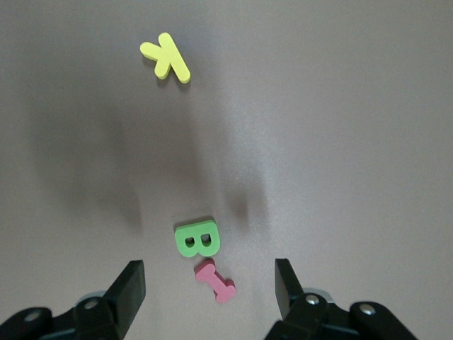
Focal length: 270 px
Prompt: Measure the width of the small green letter from the image. In millimetres, please.
Response: 30 millimetres

Prompt: What's the camera depth reading for the small green letter, in millimetres?
Response: 196 millimetres

